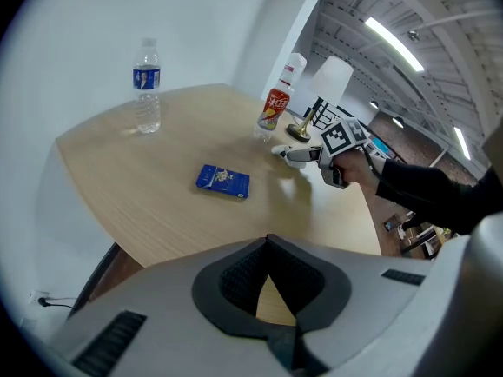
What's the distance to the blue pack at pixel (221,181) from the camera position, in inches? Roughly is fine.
10 inches.

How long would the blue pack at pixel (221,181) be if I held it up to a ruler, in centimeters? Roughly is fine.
11 centimeters.

